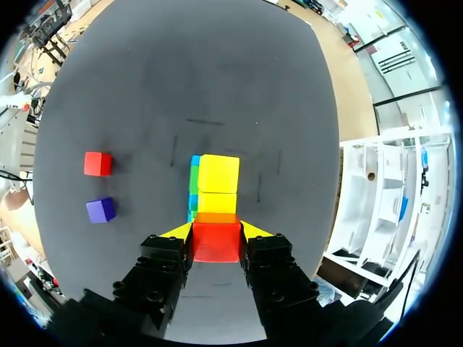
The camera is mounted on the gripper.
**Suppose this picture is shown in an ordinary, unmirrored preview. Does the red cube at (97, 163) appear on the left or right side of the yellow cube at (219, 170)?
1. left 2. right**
1

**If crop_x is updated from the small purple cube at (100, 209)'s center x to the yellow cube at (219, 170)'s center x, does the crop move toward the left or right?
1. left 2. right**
2

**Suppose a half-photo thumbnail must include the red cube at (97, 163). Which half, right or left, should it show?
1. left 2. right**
1

